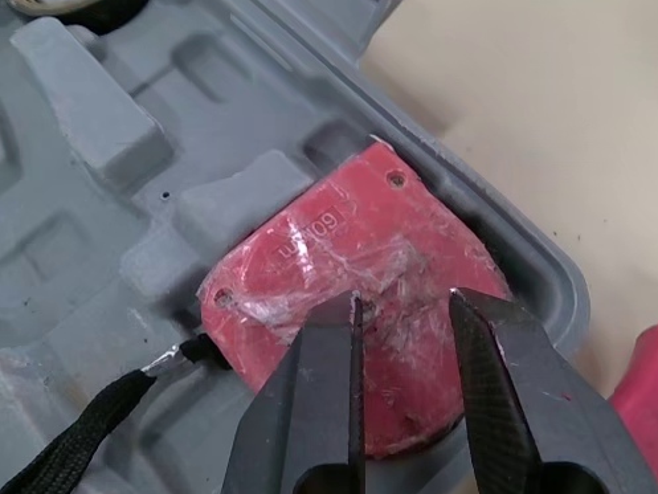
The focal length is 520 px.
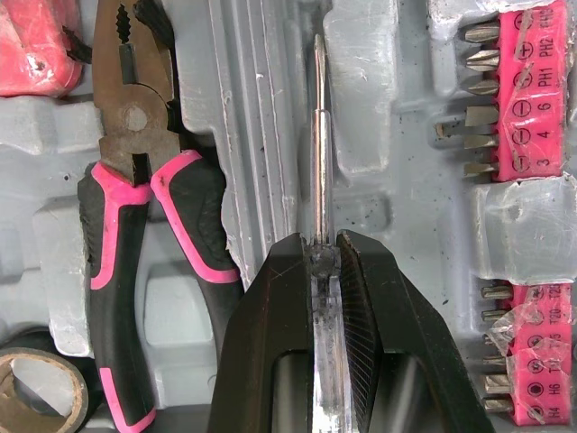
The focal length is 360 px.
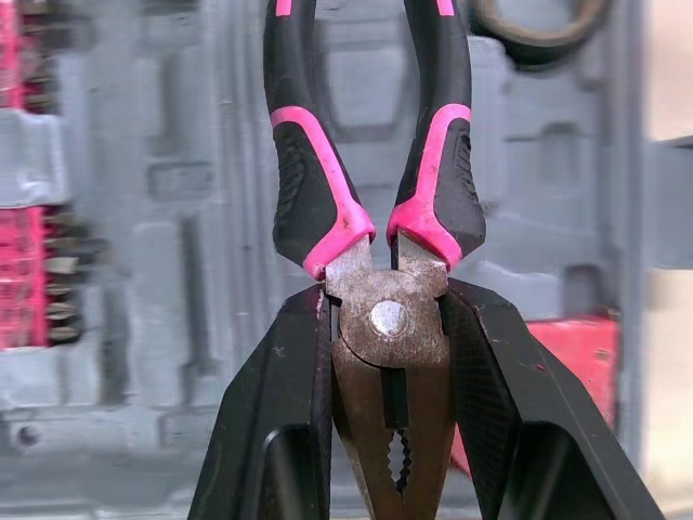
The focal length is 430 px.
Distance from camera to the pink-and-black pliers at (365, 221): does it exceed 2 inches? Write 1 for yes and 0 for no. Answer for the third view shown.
1
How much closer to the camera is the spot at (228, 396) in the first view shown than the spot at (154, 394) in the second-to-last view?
1.0 inches
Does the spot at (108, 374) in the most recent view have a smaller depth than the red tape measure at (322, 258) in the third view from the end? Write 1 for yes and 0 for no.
0
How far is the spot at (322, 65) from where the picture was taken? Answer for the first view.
4.9 inches
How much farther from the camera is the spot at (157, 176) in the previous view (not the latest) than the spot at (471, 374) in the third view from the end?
1.0 inches
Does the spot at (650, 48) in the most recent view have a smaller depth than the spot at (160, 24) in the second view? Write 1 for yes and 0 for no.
0
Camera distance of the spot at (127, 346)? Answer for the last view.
5.5 inches
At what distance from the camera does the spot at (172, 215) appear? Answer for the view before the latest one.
4.3 inches
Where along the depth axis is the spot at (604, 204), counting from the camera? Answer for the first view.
4.6 inches
